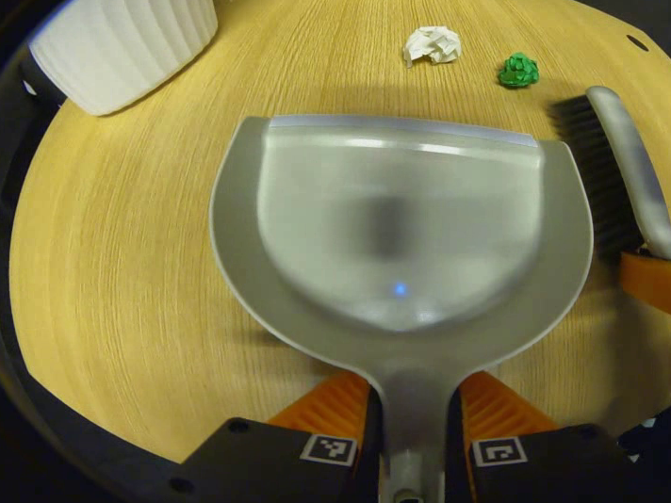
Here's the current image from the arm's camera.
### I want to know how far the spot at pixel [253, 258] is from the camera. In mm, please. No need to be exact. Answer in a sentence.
Seen from the camera, the spot at pixel [253, 258] lies at a depth of 153 mm.

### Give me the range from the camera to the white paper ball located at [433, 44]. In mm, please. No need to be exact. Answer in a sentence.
The white paper ball located at [433, 44] sits 178 mm from the camera.

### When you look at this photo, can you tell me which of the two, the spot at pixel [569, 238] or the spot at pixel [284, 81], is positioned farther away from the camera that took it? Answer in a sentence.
Between the spot at pixel [569, 238] and the spot at pixel [284, 81], the more distant from the lens is the spot at pixel [284, 81].

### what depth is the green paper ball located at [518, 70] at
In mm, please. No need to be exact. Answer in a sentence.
The green paper ball located at [518, 70] sits 170 mm from the camera.

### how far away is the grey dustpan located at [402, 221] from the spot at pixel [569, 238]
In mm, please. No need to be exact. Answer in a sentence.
From the spot at pixel [569, 238] to the grey dustpan located at [402, 221] it is 95 mm.

